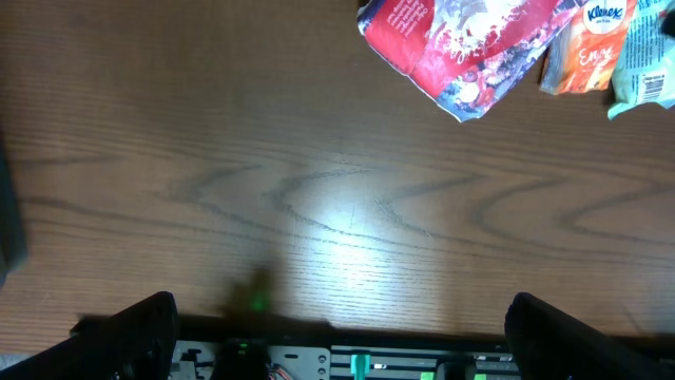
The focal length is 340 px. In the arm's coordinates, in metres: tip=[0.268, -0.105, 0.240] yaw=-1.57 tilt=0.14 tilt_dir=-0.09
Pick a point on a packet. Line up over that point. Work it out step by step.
Packet: pixel (584, 51)
Going straight down, the gripper lands at: (336, 143)
Error right in the image: about 0.195 m
Error up in the image: about 0.084 m
Image right, in the arm's axes = (cos(yaw), sin(yaw)) = (cos(-1.57), sin(-1.57)) = (0.001, -1.000)
Image up, in the arm's axes = (-sin(yaw), cos(yaw)) = (1.000, 0.001)
Move = error right * image right + error up * image up = 0.195 * (0.001, -1.000) + 0.084 * (1.000, 0.001) = (0.084, -0.195) m
Target = tip + move = (0.268, -0.105) + (0.084, -0.195) = (0.352, -0.300) m
Distance to move = sqrt(0.084^2 + (-0.195)^2) = 0.212 m
Already lined up (within 0.02 m)? 0.212 >= 0.02, so no
